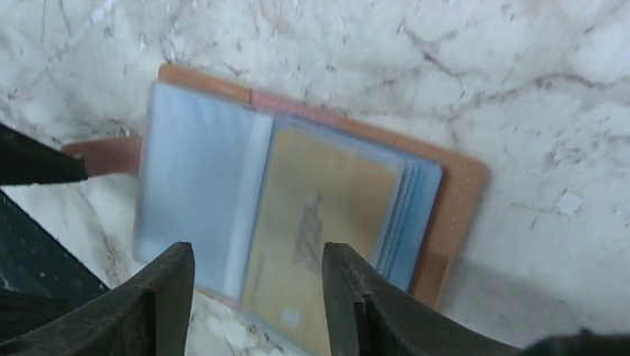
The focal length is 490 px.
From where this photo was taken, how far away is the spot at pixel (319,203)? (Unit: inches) 7.6 inches
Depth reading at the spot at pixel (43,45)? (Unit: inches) 11.8 inches
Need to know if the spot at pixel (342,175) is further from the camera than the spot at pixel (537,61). Yes
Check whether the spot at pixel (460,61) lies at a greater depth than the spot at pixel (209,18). No
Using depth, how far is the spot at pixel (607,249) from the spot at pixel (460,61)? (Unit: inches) 3.0 inches
